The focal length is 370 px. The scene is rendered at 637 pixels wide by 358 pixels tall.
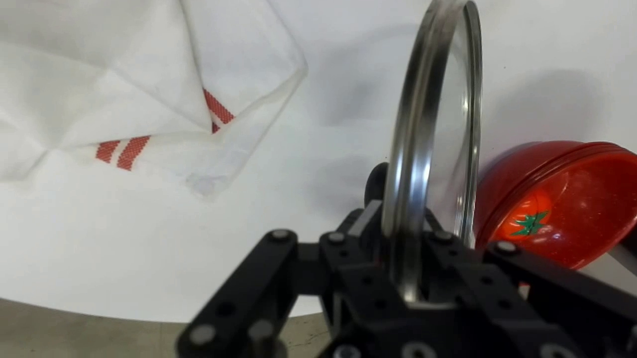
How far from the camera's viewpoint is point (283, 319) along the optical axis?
0.306 feet

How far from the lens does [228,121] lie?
0.872ft

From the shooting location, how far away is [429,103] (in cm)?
12.3

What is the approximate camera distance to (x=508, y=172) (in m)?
0.35

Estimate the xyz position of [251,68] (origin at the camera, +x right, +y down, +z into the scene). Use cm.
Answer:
(-4.5, -7.4, 24.7)

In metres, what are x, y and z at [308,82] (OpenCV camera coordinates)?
(-0.007, -0.071, 0.268)

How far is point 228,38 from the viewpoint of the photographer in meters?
0.23

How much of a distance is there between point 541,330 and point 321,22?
0.726ft

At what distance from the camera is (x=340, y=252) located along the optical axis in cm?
11.6

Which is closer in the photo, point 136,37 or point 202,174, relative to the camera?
point 136,37

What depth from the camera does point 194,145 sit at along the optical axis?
27.3 centimetres

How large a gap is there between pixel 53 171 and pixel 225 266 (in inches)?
6.51

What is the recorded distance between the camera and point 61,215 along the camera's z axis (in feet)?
0.92

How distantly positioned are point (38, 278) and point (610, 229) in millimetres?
546

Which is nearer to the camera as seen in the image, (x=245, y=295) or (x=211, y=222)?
(x=245, y=295)

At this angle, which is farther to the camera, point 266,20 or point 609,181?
point 609,181

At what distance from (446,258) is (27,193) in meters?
0.29
